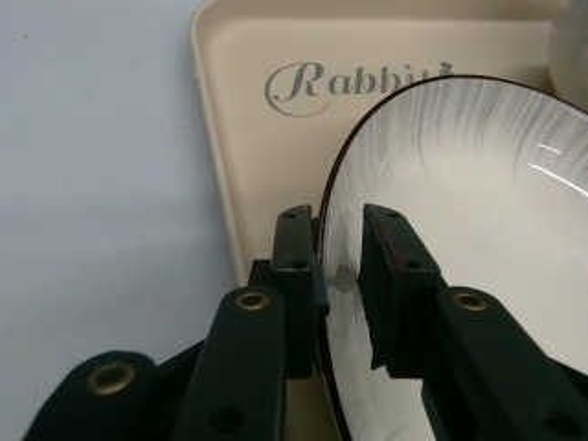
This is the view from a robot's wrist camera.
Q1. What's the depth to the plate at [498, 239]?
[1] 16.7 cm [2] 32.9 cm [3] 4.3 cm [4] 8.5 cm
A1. [1]

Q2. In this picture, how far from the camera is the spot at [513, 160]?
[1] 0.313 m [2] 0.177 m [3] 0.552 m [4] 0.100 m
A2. [2]

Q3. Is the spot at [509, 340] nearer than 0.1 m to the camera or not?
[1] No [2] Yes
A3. [2]

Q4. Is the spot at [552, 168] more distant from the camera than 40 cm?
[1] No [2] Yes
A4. [1]

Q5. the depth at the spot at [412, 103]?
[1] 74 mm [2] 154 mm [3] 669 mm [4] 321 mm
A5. [2]

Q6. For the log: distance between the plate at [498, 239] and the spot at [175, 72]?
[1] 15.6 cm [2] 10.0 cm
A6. [1]

